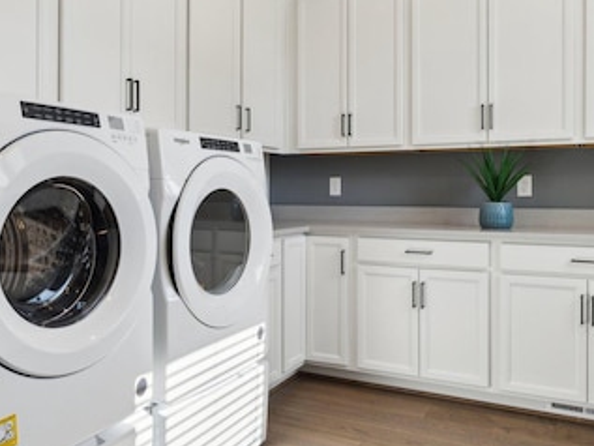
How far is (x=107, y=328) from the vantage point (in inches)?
63.0

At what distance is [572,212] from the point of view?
2.98 metres

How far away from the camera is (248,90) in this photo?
9.84 ft

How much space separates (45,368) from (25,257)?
0.29m

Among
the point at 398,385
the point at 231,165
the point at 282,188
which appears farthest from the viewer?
the point at 282,188

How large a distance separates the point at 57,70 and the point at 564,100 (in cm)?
226

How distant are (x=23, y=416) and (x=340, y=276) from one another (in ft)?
6.34

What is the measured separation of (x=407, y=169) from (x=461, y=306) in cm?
93

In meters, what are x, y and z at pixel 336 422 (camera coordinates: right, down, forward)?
(0.18, 0.90, 2.69)

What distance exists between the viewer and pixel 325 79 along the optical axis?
3.25 m

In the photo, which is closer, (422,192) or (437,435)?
(437,435)

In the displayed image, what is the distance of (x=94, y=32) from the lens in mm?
2056

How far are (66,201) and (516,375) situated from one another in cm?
218

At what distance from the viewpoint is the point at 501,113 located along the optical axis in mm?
2809

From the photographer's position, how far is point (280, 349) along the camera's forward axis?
296 cm

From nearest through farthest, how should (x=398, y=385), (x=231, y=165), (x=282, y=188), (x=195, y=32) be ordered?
(x=231, y=165)
(x=195, y=32)
(x=398, y=385)
(x=282, y=188)

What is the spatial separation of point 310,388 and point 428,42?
1969mm

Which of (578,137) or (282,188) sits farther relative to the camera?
(282,188)

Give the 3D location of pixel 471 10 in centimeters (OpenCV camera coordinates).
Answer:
(91, -111, 283)

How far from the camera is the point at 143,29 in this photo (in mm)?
2283

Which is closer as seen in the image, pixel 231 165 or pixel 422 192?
pixel 231 165

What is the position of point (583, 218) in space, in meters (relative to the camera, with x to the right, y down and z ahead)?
(1.50, -0.03, 2.96)

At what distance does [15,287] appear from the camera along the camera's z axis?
146 centimetres
